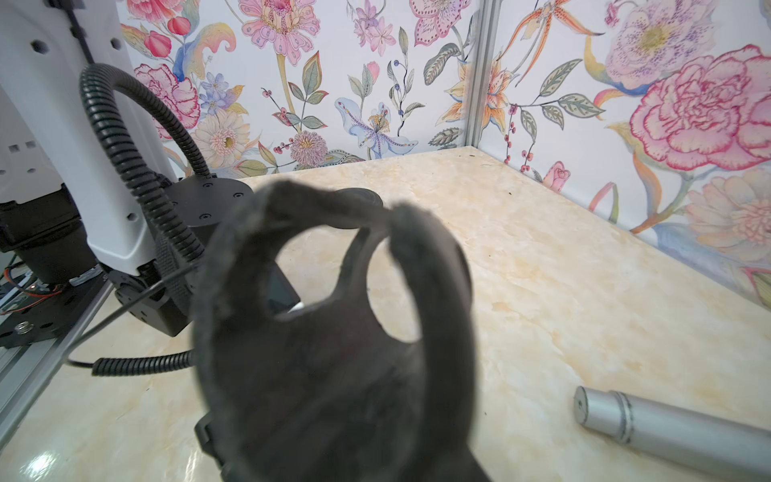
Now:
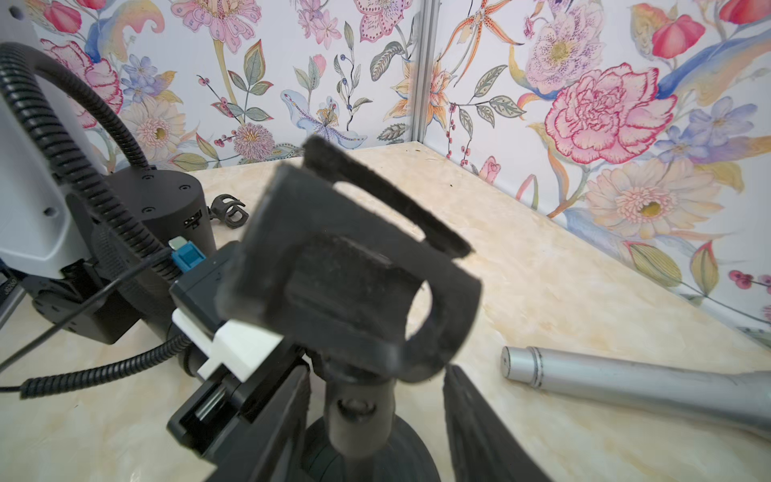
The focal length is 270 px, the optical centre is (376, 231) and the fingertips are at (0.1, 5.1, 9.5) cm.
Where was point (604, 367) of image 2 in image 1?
[723, 433]
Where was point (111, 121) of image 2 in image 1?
[179, 133]
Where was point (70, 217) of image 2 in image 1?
[145, 223]
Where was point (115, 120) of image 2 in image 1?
[182, 132]
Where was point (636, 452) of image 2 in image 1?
out of view
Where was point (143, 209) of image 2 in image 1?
[200, 216]
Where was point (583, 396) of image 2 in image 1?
[691, 465]
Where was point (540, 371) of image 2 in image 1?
[629, 425]
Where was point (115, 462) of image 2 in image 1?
[176, 449]
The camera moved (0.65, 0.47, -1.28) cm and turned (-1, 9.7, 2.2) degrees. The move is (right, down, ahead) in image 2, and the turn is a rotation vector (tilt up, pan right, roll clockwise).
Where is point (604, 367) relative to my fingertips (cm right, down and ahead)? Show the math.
In image 1: (723, 433)
Lens distortion: small
With the camera's turn undone = (723, 433) rotated by (1, -9.7, -2.2) degrees = (625, 382)
Parallax in x = 625 - 604 = 21 px
Pixels from centre = 625 - 376 = 249 px
Depth = (focal length × move right - pixels from centre × move ahead) / parallax = (270 × 0.65 - 249 × (-1.28)) / 21 = (175.5 - (-318.72)) / 21 = 494.22 / 21 = 23.5 cm
Right of the camera ≈ 19.8 cm
Down from the camera ≈ 11.1 cm
From the fingertips = (right, down, depth) - fingertips = (19.8, 11.1, 23.5) - (0.1, 5.1, 9.5) = (19.7, 6.0, 14.0) cm
Would the fingertips close on that exact spot? no
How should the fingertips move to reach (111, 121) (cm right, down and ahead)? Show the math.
In image 1: (179, 133)
Lens distortion: small, but non-square pixels can throw off triangulation
Estimated depth ≈ 16.9 cm
Right of the camera ≈ -16.7 cm
Down from the camera ≈ -6.4 cm
From the fingertips = (right, down, depth) - fingertips = (-16.7, -6.4, 16.9) - (0.1, 5.1, 9.5) = (-16.8, -11.5, 7.4) cm
Would the fingertips close on that exact spot? no
